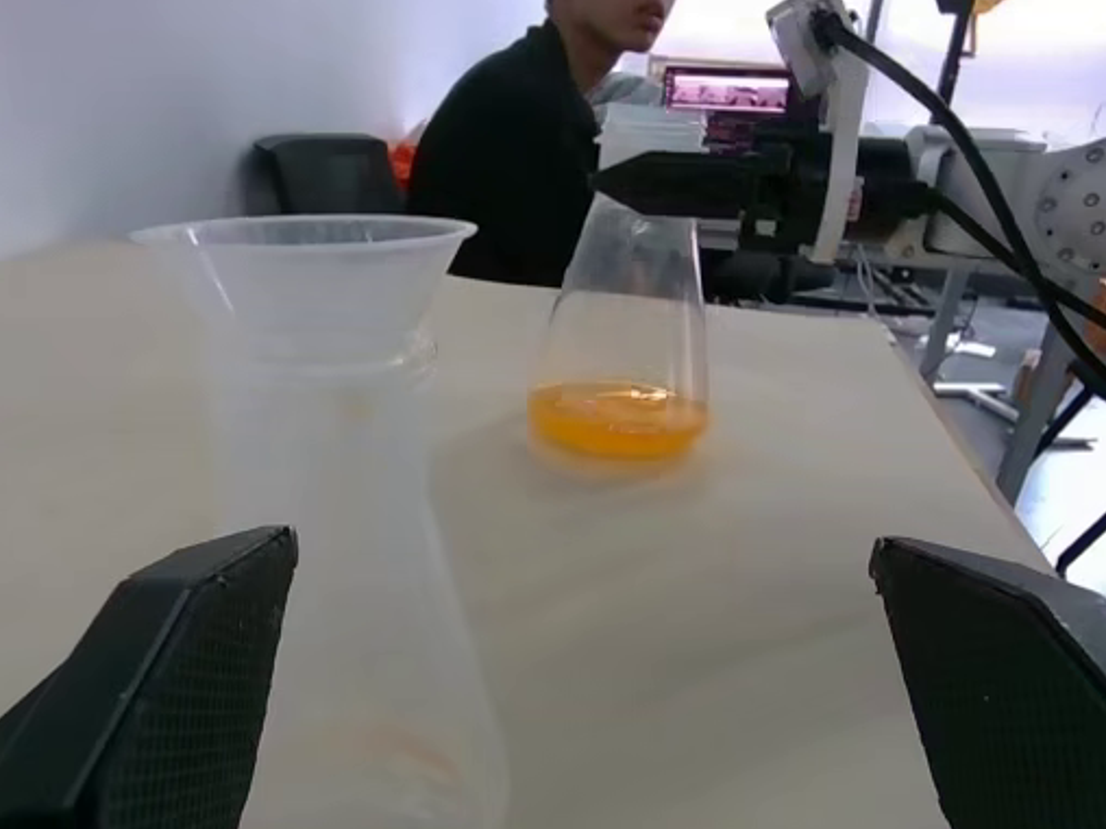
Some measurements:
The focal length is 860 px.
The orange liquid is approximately 3.7 centimeters in width.
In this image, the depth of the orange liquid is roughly 40.9 centimeters.
